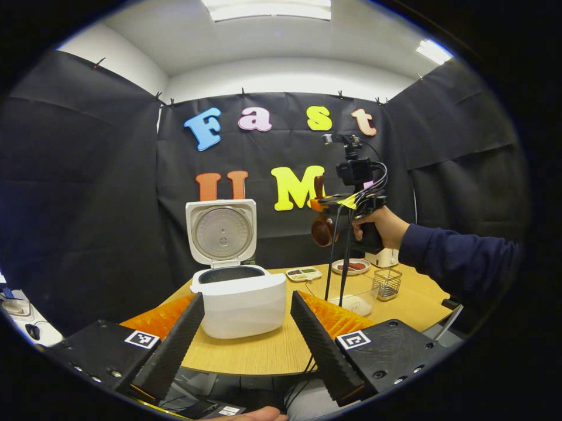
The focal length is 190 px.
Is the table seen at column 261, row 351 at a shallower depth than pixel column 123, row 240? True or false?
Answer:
True
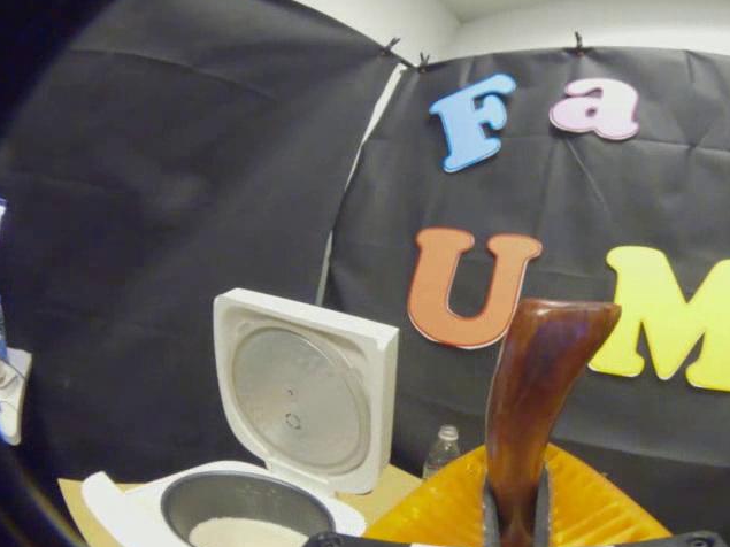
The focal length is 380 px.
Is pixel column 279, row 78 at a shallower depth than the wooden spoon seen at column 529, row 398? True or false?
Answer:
False
